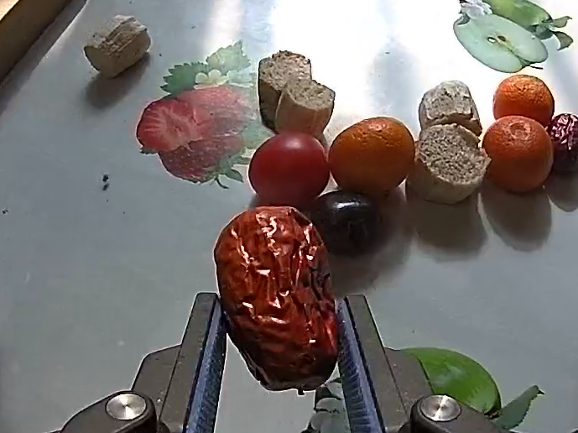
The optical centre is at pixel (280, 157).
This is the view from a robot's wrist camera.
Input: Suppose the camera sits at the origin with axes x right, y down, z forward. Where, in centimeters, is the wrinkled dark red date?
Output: (-0.1, 1.8, 11.5)
